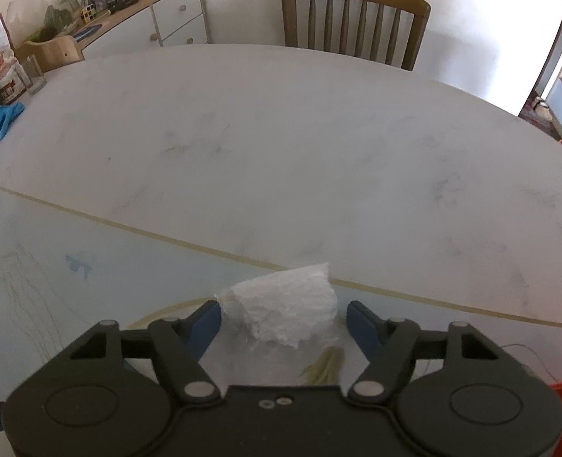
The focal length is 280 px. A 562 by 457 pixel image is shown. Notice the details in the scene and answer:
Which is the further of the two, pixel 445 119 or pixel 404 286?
pixel 445 119

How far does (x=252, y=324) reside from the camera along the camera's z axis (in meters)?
0.142

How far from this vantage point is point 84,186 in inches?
8.91

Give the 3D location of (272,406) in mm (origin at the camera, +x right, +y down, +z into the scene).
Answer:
(-2, 37, 51)

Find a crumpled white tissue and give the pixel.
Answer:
(287, 312)

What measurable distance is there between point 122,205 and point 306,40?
0.892 meters

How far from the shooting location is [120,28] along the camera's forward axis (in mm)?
505

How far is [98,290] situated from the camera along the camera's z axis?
0.572 ft

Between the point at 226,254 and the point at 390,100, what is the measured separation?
9.22 inches

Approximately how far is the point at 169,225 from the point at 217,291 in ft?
0.212

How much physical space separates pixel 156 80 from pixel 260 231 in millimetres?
272

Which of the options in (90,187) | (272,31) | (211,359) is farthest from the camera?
(272,31)

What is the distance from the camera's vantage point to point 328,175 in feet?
0.717

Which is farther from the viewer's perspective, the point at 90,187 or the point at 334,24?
the point at 334,24

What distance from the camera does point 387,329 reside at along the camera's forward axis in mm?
95

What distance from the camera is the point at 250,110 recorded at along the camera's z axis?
26.5cm

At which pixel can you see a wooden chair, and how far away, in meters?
[360, 29], 0.752 meters

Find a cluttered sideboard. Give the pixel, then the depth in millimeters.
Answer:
(137,19), 547 millimeters

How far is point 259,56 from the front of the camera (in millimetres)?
326

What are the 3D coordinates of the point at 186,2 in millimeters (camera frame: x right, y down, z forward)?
(-320, -766, 706)
